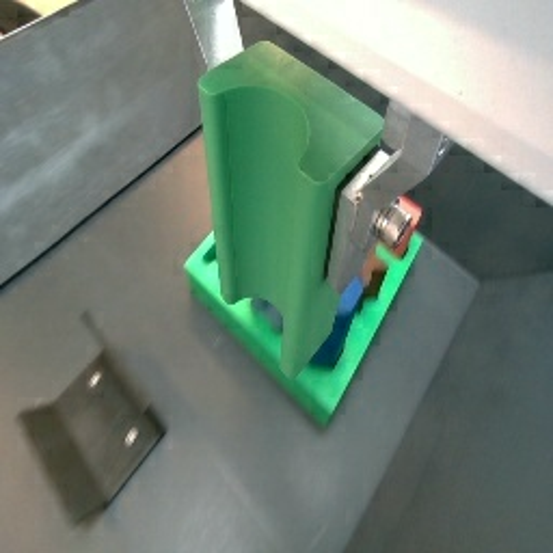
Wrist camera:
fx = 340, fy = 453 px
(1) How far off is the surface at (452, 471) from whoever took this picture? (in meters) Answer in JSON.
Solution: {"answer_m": 0.331}
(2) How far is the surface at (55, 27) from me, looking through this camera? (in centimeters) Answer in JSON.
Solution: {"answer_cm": 50.2}
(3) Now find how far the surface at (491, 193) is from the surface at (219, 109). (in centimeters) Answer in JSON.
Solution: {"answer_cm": 44.0}
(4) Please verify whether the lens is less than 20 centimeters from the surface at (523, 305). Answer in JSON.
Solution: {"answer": false}
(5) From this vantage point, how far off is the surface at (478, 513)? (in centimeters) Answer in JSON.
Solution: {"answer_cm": 29.3}
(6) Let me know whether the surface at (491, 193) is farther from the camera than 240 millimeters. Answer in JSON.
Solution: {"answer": true}
